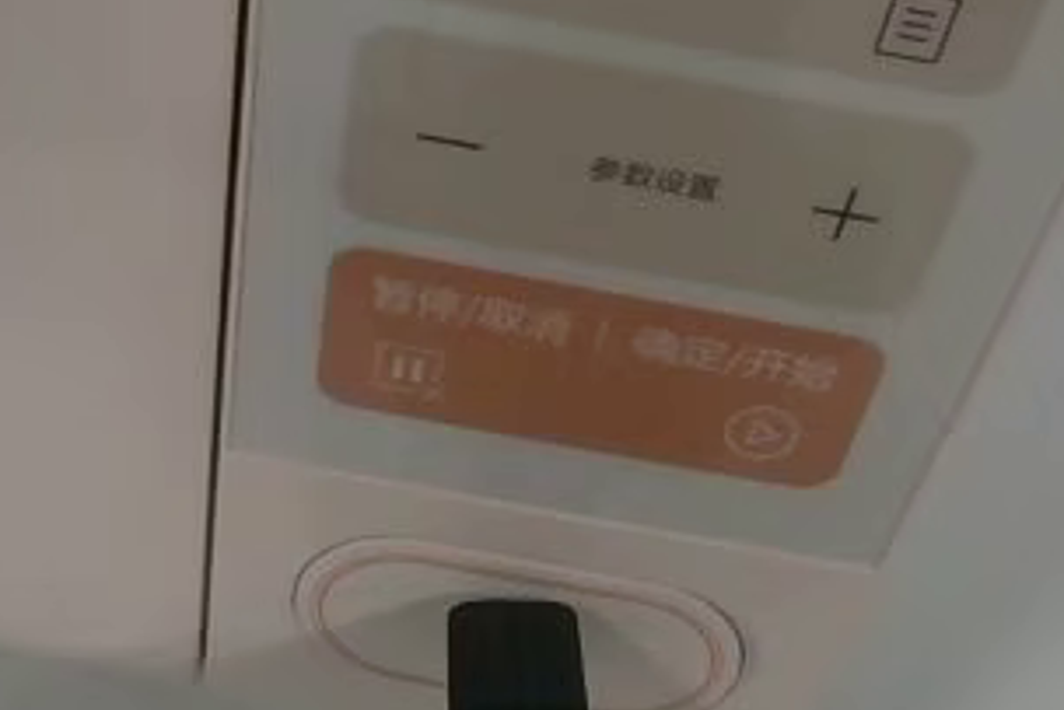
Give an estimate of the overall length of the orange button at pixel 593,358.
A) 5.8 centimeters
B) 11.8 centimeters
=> A
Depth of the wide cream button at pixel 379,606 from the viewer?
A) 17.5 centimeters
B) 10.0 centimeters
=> A
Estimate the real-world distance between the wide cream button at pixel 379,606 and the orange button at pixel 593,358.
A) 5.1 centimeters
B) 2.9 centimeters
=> A
